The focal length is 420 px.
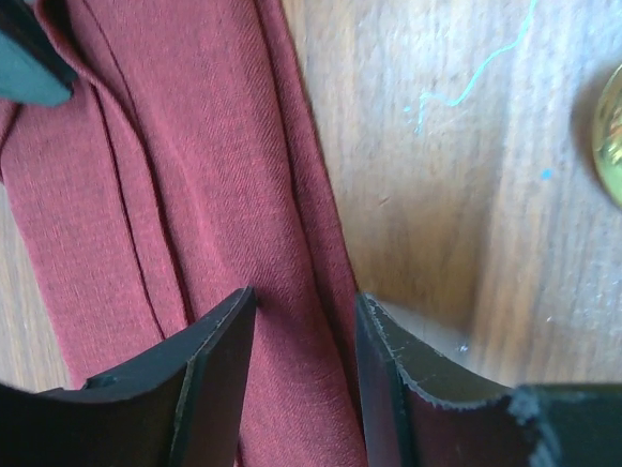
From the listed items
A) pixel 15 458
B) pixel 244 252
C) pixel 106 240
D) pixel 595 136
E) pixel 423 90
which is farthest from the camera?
pixel 106 240

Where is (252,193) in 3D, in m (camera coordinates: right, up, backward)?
(-0.021, 0.015, -0.154)

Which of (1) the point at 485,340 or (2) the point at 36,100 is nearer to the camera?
(1) the point at 485,340

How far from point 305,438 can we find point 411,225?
97mm

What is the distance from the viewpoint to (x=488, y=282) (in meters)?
0.137

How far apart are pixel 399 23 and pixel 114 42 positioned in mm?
117

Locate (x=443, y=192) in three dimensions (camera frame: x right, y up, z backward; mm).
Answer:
(44, 14, -138)

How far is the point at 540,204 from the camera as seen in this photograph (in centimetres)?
12.6

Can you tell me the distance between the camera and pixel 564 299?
0.128 meters

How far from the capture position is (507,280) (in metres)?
0.134

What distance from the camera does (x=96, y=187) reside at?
7.72 inches

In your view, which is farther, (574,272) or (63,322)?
(63,322)

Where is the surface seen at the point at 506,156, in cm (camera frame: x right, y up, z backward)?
(6.1, 2.4, -12.7)

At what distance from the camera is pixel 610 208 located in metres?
0.118

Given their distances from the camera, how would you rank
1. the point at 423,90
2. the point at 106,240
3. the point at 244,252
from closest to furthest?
the point at 423,90 < the point at 244,252 < the point at 106,240

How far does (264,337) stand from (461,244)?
83mm

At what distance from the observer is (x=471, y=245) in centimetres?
13.7

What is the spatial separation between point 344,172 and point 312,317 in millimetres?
55

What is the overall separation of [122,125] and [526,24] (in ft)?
0.521

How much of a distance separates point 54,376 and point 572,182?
295 mm

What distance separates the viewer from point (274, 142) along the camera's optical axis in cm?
15.0

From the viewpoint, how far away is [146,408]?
2.31 inches

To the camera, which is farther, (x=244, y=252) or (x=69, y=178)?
(x=69, y=178)
